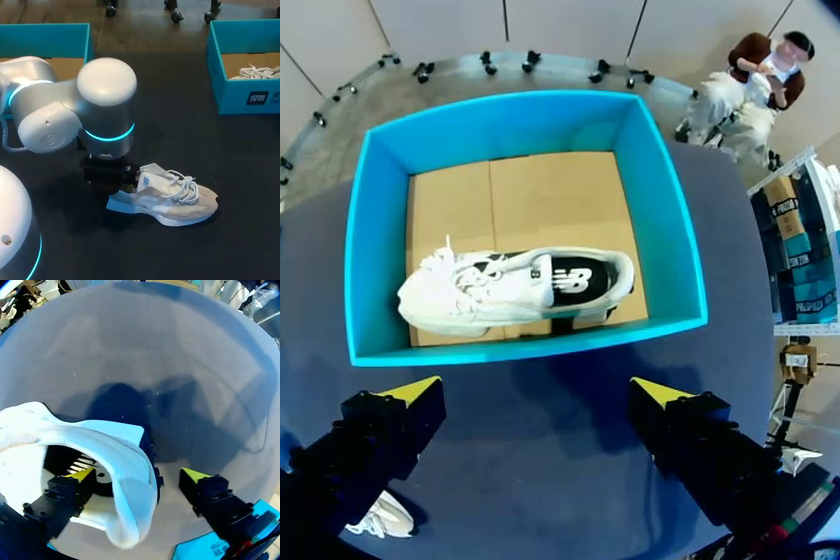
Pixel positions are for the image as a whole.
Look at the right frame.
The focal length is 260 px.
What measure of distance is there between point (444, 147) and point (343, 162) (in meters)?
1.64

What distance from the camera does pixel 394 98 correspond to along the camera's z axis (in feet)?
4.11

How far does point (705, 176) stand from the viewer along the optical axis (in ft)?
1.41

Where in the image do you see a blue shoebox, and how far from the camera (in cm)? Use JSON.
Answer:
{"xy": [362, 269], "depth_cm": 22.7}

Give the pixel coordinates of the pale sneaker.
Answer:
[379, 517]

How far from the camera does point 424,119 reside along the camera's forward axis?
0.25 meters

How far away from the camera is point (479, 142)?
32.9 centimetres

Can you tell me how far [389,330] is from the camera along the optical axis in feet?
0.90

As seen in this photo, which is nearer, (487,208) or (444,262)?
(444,262)

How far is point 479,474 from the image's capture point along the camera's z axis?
30.6cm

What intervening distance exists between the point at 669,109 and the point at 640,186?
1.73 meters

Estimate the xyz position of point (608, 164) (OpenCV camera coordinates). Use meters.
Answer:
(0.084, -0.194, 0.399)

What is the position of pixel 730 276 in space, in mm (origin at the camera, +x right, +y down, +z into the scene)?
(315, -8, 399)

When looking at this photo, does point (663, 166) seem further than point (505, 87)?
No

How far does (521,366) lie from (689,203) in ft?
1.29

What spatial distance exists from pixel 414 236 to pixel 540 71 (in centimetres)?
177.2

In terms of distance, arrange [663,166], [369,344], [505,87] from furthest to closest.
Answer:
[505,87], [663,166], [369,344]

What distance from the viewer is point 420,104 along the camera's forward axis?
125.6 centimetres

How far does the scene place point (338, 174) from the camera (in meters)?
1.12
